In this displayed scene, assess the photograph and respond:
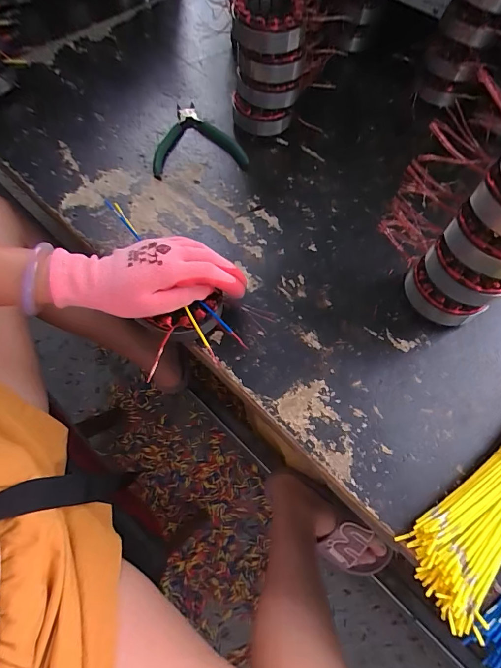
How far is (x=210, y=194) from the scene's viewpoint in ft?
1.628

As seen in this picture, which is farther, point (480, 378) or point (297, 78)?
point (297, 78)

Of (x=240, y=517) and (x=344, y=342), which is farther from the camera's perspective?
(x=240, y=517)

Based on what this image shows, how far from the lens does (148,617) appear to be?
0.382m

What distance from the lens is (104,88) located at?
23.09 inches

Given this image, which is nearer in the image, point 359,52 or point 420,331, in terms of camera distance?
point 420,331

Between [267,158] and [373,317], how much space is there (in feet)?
0.955

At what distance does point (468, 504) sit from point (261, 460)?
18.55 inches

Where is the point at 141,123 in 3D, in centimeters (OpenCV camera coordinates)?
(-16.3, -31.4, 54.6)

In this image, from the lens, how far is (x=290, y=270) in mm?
442

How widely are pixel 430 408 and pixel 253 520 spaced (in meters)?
0.596

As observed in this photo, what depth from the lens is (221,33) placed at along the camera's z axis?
0.636m

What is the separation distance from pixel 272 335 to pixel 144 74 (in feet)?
1.674

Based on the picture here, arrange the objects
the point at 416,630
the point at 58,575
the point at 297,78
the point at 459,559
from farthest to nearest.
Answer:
1. the point at 416,630
2. the point at 297,78
3. the point at 58,575
4. the point at 459,559

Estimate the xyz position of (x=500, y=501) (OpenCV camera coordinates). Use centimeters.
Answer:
(21.5, 14.4, 31.5)

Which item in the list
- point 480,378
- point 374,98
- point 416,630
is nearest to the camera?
point 480,378

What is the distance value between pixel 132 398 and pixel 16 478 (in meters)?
0.575

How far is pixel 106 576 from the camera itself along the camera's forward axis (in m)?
0.394

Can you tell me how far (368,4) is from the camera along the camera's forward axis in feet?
1.956

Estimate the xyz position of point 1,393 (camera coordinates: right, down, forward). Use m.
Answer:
(-0.305, 0.073, 0.448)

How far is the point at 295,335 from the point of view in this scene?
1.323 feet

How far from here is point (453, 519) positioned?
0.311 meters

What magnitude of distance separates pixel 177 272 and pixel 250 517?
2.263 ft
